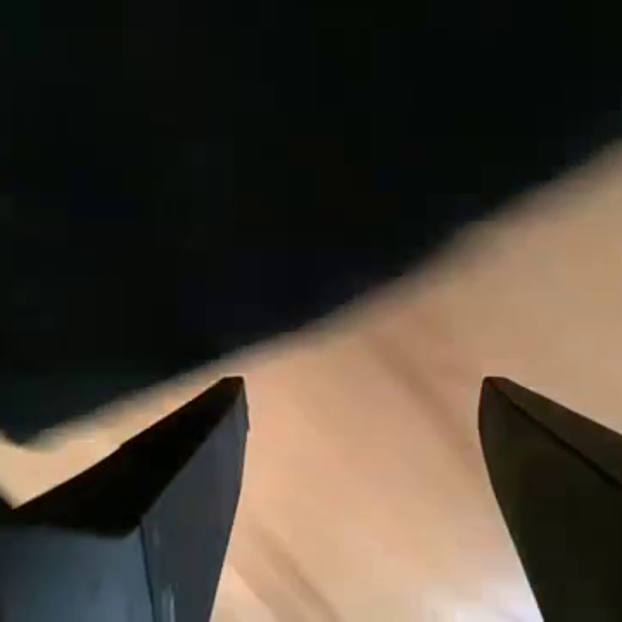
How far left or right should I steer the arm to line up with the garment at pixel (x=137, y=175)? Roughly is fine. left by 6 centimeters
how far till the fingertips are even with the garment at pixel (x=137, y=175)
Roughly is fine. 7 centimeters
